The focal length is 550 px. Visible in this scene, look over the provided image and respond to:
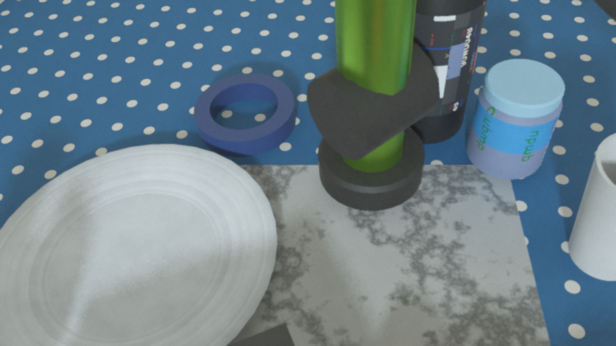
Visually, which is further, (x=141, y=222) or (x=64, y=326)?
(x=141, y=222)

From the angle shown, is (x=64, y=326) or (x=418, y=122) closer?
(x=64, y=326)

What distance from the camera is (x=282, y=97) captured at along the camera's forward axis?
606 mm

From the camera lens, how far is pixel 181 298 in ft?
1.544

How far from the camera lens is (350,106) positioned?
43.2 cm

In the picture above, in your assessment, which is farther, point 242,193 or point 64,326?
point 242,193

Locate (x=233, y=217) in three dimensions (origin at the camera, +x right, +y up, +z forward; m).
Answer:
(-0.071, -0.042, 0.517)

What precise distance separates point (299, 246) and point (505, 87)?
0.762 feet

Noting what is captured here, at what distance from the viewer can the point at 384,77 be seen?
426 millimetres

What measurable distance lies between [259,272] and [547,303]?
24.1 cm

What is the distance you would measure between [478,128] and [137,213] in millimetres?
339

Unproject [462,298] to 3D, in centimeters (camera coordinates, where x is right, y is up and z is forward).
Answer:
(12.9, -10.6, 45.7)

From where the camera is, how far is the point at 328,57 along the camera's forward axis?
68.6 cm

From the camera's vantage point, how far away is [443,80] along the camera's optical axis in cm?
51.3

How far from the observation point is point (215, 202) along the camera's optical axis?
20.96 inches

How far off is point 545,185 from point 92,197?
1.467ft

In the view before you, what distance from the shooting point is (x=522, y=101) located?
46.8cm
